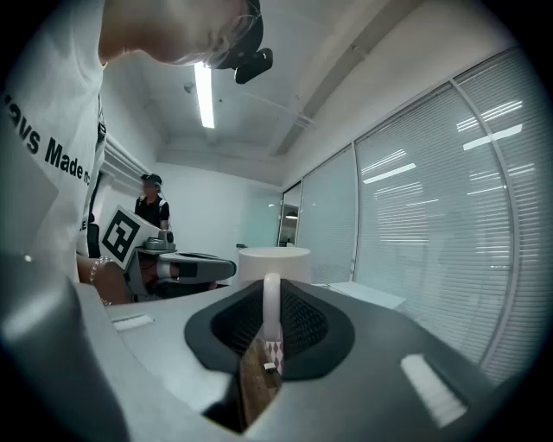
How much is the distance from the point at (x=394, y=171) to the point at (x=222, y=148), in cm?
approx. 369.3 centimetres

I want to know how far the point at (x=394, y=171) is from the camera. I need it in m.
approx. 0.805 metres

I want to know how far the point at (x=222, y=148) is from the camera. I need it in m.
approx. 3.141 metres

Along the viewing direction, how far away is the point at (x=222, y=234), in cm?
approx. 287.6 centimetres

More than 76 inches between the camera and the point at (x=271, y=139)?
yes

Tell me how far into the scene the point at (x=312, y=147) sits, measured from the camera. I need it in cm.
approx. 219.3 centimetres

